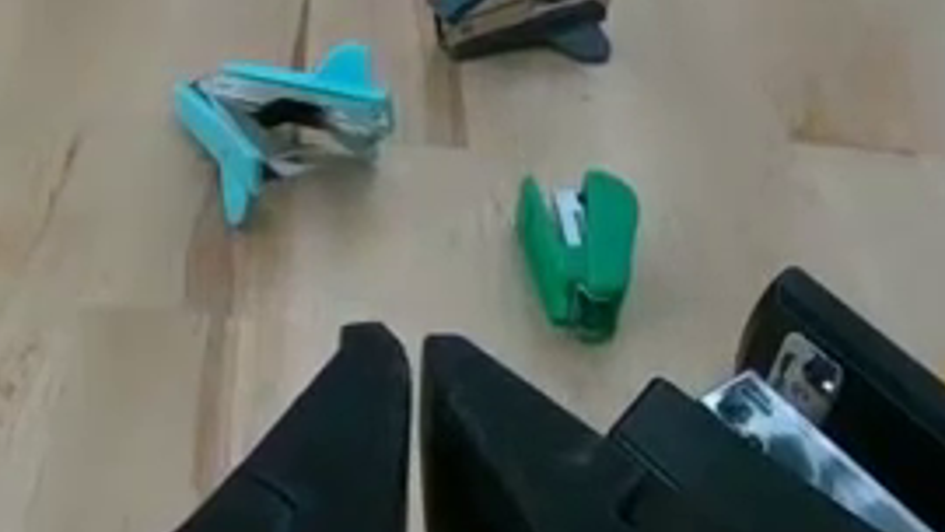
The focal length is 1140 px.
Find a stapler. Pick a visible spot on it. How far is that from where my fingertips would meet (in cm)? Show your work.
Where the fingertips would meet: at (416, 377), depth ≈ 11.0 cm
Stapler: at (281, 120), depth ≈ 25.1 cm
Ahead = object depth - fingertip depth = 25.1 - 11.0 = 14.1 cm
Right of the fingertips ≈ -1.7 cm
Down from the fingertips ≈ -3.2 cm
Straight-line distance = sqrt(ahead^2 + right^2 + down^2) = sqrt(14.1^2 + (-1.7)^2 + (-3.2)^2) = 14.6 cm
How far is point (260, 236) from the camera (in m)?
0.229
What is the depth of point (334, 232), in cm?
23.1
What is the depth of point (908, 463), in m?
0.174
